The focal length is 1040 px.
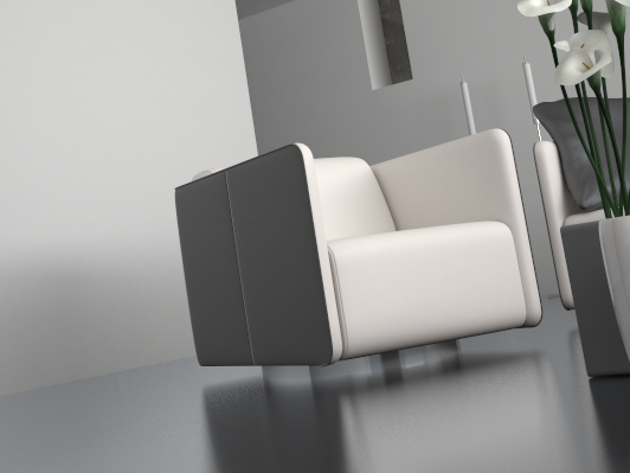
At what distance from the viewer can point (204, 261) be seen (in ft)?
11.2

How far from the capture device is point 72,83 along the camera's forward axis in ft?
15.5

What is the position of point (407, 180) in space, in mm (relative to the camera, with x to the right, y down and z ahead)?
(316, -193, 3616)

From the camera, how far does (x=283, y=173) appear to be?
293cm

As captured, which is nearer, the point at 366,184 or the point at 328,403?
the point at 328,403

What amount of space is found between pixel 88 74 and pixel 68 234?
80cm

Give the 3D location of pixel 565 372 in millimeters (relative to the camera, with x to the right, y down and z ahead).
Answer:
(546, 295, 2394)

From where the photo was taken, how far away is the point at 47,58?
463 centimetres

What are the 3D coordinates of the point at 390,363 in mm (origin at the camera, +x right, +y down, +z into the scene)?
(213, 363, 3097)

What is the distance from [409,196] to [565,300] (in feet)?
2.26

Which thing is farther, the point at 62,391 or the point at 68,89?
the point at 68,89

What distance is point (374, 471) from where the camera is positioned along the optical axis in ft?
4.99

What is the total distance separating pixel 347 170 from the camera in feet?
12.1

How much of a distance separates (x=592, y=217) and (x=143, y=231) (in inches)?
85.6

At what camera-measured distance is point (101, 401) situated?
10.8ft

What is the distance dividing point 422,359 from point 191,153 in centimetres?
255

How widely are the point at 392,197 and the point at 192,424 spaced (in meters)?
1.56

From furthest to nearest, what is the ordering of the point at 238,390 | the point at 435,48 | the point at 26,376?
the point at 435,48 → the point at 26,376 → the point at 238,390

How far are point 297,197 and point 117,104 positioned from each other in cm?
233

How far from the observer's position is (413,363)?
312 centimetres

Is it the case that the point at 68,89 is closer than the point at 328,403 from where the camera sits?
No

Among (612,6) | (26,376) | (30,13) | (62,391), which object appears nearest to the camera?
(612,6)

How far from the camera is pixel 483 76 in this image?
660 cm
